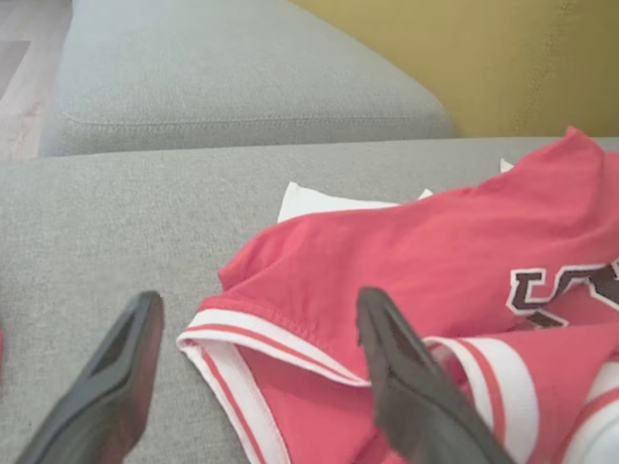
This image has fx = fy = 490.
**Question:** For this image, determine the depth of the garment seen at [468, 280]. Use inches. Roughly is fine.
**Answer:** Around 9 inches.

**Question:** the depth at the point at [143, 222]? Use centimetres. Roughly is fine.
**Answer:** Around 30 centimetres.

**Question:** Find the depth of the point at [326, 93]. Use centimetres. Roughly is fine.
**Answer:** Around 67 centimetres.

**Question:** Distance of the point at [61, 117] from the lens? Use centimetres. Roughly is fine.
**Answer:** Around 57 centimetres.

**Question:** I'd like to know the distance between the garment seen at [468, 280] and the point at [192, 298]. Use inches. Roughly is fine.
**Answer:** Around 5 inches.

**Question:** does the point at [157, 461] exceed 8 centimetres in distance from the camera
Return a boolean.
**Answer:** True

